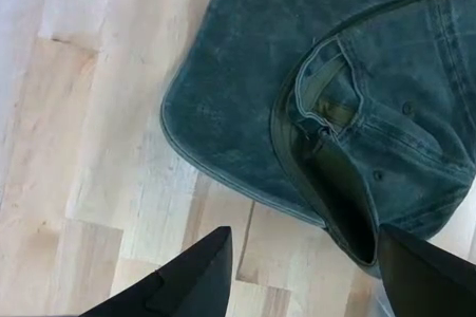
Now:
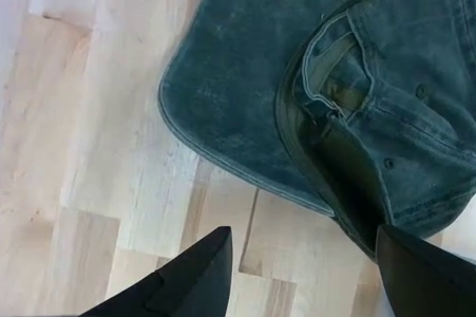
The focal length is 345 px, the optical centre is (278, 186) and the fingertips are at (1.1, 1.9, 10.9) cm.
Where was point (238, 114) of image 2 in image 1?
[234, 131]
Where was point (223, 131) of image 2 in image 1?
[221, 146]
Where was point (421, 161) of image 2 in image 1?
[408, 174]
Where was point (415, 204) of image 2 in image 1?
[403, 214]
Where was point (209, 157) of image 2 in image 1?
[207, 172]
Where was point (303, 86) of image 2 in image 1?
[296, 104]
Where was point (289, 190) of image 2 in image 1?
[283, 203]
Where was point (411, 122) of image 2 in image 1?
[398, 137]
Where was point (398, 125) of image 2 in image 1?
[386, 140]
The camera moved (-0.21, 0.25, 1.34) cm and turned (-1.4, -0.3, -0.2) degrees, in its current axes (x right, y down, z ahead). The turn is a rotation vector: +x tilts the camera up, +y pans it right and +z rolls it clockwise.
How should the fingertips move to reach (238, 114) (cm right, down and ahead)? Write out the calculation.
Match in image 1: (234, 131)
Lens distortion: small
With the camera's turn undone = (234, 131) rotated by (1.4, 0.3, 0.2) degrees = (236, 122)
Disparity in y = 122 - 114 = 8 px, too small to triangulate
Depth ≈ 21.6 cm
Right of the camera = (x - centre x) × depth / focal length = (238 - 278) × 21.6 / 345 = -2.5 cm
Down from the camera = (y - centre y) × depth / focal length = (114 - 186) × 21.6 / 345 = -4.5 cm
From the fingertips = (right, down, depth) - fingertips = (-2.5, -4.5, 21.6) - (1.1, 1.9, 10.9) = (-3.6, -6.4, 10.7) cm
Between the fingers? no
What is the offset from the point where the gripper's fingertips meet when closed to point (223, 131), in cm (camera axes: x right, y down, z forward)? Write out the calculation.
Match in image 1: (221, 146)
Lens distortion: small
With the camera's turn undone = (221, 146) rotated by (1.4, 0.3, 0.2) degrees = (223, 137)
Disparity in y = 137 - 131 = 6 px, too small to triangulate
Depth ≈ 20.4 cm
Right of the camera = (x - centre x) × depth / focal length = (223 - 278) × 20.4 / 345 = -3.3 cm
Down from the camera = (y - centre y) × depth / focal length = (131 - 186) × 20.4 / 345 = -3.3 cm
From the fingertips = (right, down, depth) - fingertips = (-3.3, -3.3, 20.4) - (1.1, 1.9, 10.9) = (-4.4, -5.2, 9.5) cm
Between the fingers? no
